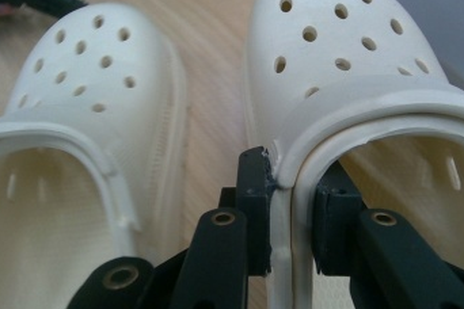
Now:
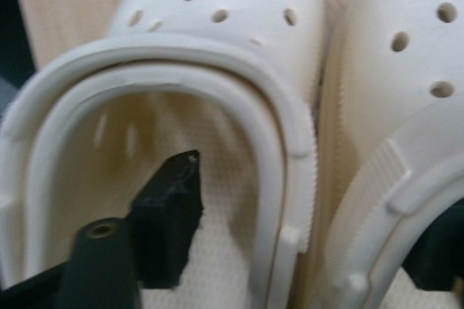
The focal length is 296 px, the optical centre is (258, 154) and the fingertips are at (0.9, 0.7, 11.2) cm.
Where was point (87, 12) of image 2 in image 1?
out of view
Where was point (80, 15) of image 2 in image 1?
out of view
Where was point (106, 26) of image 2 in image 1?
[3, 109]
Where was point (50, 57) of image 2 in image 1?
out of view
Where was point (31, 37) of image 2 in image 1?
out of view
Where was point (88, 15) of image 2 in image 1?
out of view
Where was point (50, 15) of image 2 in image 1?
out of view
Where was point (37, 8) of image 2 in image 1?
out of view
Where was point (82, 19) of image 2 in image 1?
out of view
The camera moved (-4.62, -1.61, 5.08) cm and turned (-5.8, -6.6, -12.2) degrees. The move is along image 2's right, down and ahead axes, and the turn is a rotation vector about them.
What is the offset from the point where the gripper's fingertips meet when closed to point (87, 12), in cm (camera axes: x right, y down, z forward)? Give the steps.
In image 1: out of view, so can't triangulate
Depth ~ 20.6 cm
Right of the camera ~ -12.0 cm
Down from the camera ~ -10.0 cm
Offset = (right, down, depth) - fingertips = (-12.0, -10.0, 20.6) - (0.9, 0.7, 11.2) = (-12.9, -10.7, 9.4) cm
Is that point where the fingertips would close? no
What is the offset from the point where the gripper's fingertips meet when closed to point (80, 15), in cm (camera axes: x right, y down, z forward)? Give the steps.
In image 1: out of view, so can't triangulate
Depth ~ 20.5 cm
Right of the camera ~ -12.5 cm
Down from the camera ~ -9.7 cm
Offset = (right, down, depth) - fingertips = (-12.5, -9.7, 20.5) - (0.9, 0.7, 11.2) = (-13.4, -10.4, 9.3) cm
Is that point where the fingertips would close? no
